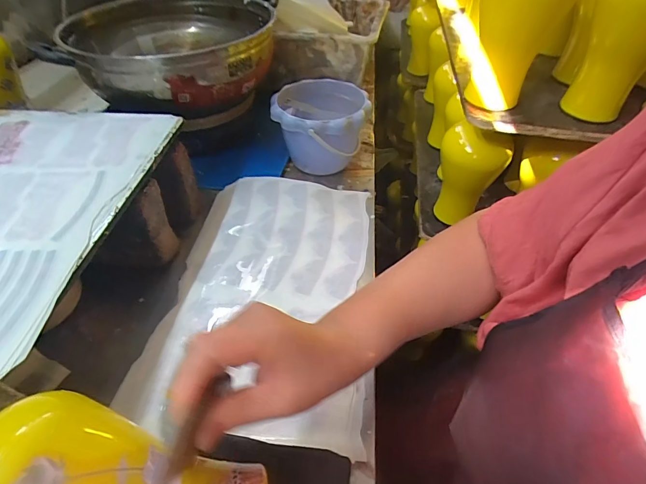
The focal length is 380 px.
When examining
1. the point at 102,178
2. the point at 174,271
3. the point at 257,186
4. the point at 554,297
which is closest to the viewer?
the point at 554,297

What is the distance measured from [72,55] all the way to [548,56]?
0.71 meters

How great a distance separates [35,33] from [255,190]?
2.749 ft

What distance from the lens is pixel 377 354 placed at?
293mm

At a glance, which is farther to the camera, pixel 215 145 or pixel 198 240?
pixel 215 145

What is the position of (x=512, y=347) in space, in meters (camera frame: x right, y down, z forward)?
(0.129, 0.072, 0.258)

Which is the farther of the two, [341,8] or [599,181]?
[341,8]

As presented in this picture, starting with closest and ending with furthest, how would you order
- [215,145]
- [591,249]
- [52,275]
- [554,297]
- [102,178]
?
[591,249], [554,297], [52,275], [102,178], [215,145]

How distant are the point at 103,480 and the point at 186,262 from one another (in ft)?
1.11

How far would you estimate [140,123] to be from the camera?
1.642 ft

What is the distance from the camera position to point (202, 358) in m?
0.22

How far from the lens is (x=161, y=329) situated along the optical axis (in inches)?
17.48

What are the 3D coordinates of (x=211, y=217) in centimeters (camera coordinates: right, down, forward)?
(-17.3, -3.8, 59.0)

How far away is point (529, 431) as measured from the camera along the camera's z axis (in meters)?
0.22

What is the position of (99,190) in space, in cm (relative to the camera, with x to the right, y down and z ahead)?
(-24.1, -5.5, 40.9)

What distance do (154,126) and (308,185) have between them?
24.7 cm

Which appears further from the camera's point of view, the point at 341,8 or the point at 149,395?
the point at 341,8

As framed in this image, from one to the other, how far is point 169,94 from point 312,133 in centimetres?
21.1

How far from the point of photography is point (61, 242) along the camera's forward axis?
359mm

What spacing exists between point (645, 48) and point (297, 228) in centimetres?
47.3

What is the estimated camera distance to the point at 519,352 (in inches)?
9.72

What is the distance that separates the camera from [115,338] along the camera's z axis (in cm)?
44.1

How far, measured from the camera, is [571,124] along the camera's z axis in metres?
0.49
